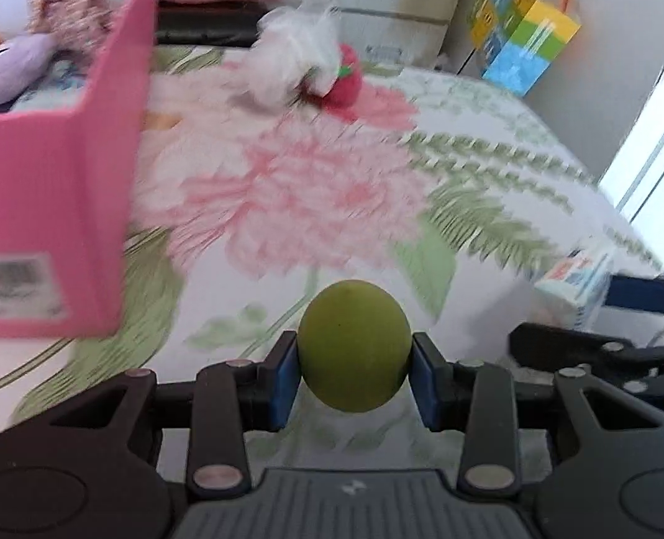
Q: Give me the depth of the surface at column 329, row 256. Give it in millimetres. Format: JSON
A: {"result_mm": 245}
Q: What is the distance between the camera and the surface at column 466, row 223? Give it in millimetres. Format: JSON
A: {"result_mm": 289}
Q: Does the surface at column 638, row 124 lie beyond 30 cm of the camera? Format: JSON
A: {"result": true}
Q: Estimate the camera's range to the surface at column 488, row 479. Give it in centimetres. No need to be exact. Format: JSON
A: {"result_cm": 6}
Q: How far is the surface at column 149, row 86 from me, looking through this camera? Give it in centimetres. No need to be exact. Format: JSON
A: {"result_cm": 32}
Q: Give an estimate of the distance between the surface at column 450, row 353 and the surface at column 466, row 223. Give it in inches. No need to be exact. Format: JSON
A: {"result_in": 4}
